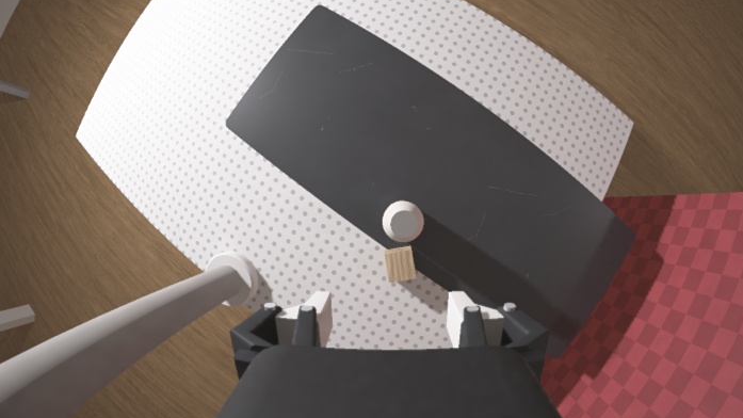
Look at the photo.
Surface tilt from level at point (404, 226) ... 0°
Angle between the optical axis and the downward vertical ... 4°
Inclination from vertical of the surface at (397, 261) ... 90°
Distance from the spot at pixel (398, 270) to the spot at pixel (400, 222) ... 111 mm
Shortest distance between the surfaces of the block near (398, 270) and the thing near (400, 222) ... 18 mm
